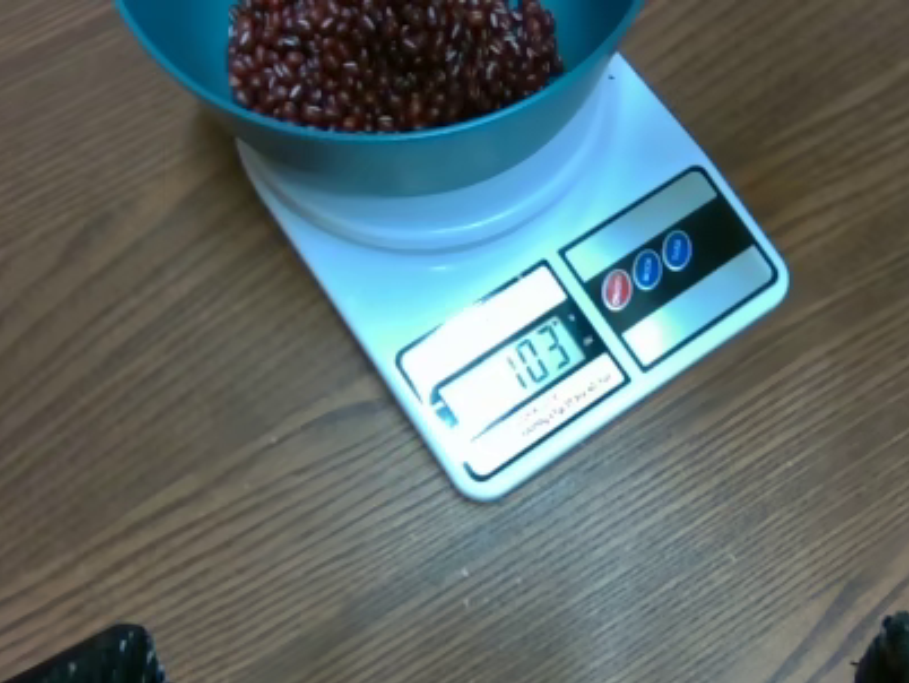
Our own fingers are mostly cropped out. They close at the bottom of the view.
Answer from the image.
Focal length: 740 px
I need to line up with the white scale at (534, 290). How far sideways?
Answer: 0.5 cm right
If the jaws kept going straight ahead, would they pass within 3.6 cm of the bowl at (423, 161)? (Y/N)
Answer: N
Compute the distance along the gripper's forward axis from the finger tips to the display.
Answer: approx. 17.6 cm
How far from the camera would you say the white scale is?
Answer: approx. 27.1 cm
Teleop check — nudging the hand 6 cm forward, would it still be short of the bowl? (Y/N)
Answer: Y
lateral delta fingertips to the display
Answer: 0.4 cm right
